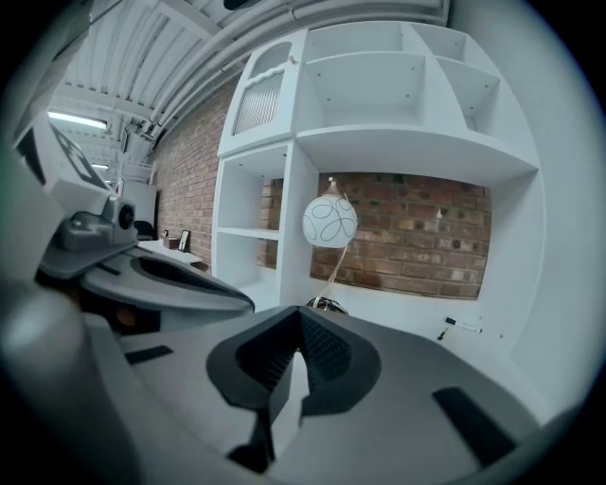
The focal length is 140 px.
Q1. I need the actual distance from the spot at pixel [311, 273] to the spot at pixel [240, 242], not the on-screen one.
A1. 0.338 metres or so.

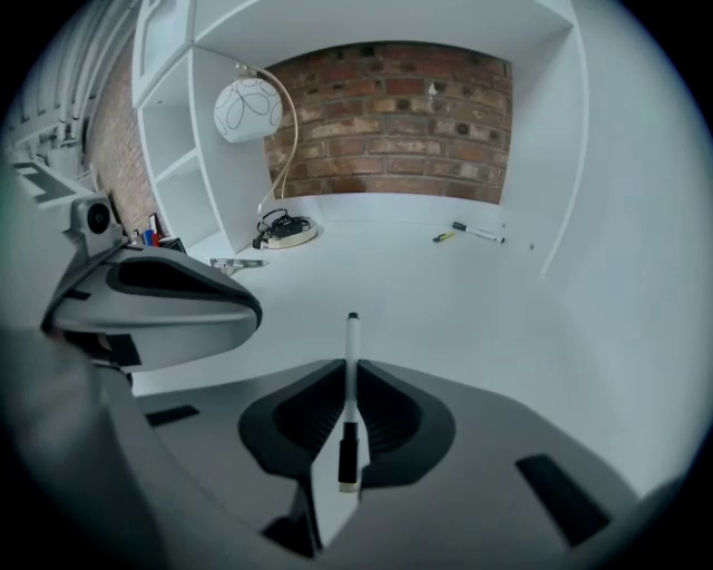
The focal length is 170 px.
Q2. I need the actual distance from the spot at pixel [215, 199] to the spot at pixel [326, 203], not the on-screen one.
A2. 0.294 metres or so.

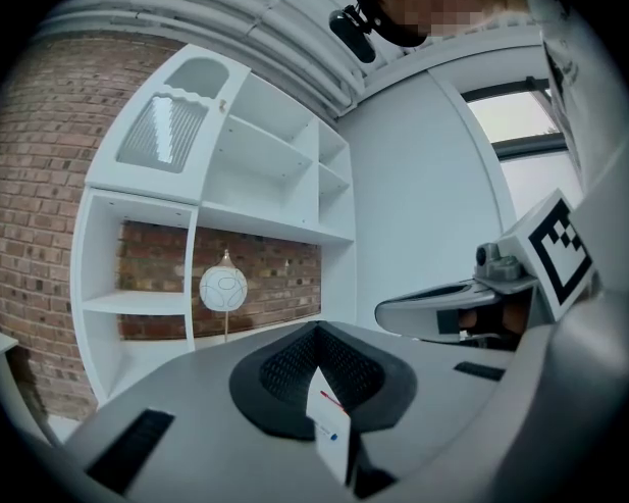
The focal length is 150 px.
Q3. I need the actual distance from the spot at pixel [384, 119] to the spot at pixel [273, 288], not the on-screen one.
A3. 1.520 metres or so.

